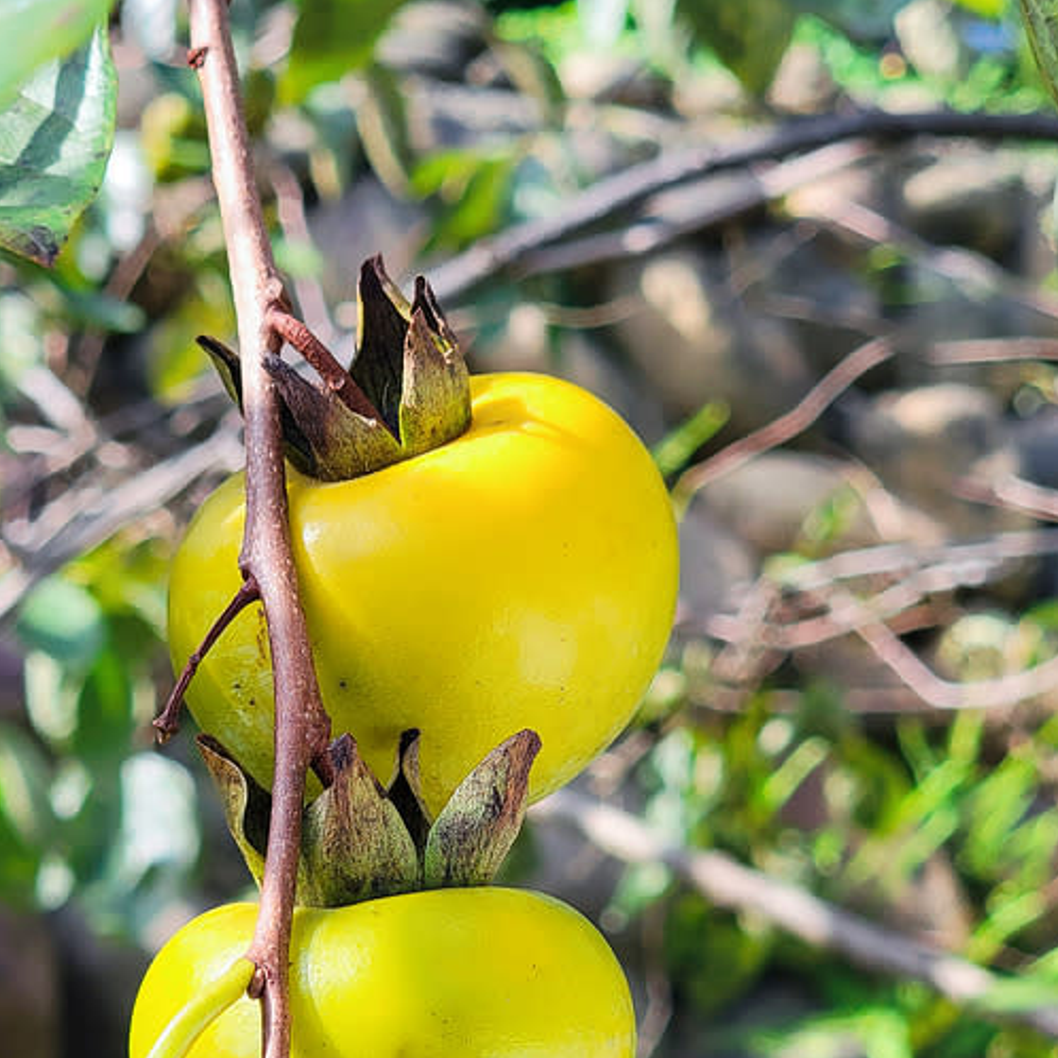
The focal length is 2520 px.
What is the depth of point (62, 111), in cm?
26.6
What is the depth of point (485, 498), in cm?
26.4
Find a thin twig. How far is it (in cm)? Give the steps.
Location: (714, 160)
Opposite edges: (434, 275), (1052, 115)
Size in pixels = √((1052 - 434)² + (275 - 115)²) = 638 px
Physical size ≈ 13.0 cm
Depth = focal length × physical size / size in pixels = 2520 × 13.0 / 638 = 51.3 cm
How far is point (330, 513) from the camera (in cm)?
26.5
